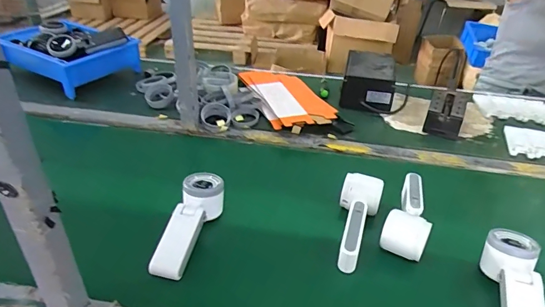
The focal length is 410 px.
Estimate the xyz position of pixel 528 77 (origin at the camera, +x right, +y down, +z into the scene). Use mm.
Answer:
(727, -217, 1150)

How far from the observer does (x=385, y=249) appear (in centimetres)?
55.2

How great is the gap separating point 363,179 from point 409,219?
94 mm

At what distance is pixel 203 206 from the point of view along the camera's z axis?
582 mm

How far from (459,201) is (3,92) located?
106.5 centimetres

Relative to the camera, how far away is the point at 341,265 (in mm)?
526

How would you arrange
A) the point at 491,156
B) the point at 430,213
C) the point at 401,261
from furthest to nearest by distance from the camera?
the point at 430,213 > the point at 491,156 > the point at 401,261

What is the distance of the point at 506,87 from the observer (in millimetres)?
1195

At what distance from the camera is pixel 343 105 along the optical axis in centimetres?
89.2

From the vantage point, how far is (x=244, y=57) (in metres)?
2.855

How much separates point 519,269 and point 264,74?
0.719 meters

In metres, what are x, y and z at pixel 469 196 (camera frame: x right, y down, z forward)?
(0.526, 0.115, 1.084)

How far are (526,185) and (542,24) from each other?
17.34 inches

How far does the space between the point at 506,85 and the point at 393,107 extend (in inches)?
20.24

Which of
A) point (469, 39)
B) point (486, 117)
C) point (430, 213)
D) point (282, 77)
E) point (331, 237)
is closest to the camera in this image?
point (331, 237)

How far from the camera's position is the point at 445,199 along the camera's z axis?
1092 millimetres

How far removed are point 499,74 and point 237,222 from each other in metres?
0.999

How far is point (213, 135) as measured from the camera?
2.654 feet

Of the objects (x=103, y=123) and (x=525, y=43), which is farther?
(x=525, y=43)

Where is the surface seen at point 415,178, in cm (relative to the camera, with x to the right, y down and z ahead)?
(22.8, 4.0, 64.8)

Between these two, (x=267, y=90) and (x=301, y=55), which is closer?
(x=267, y=90)

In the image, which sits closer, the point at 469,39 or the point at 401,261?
the point at 401,261

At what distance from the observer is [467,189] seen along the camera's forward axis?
3.539ft
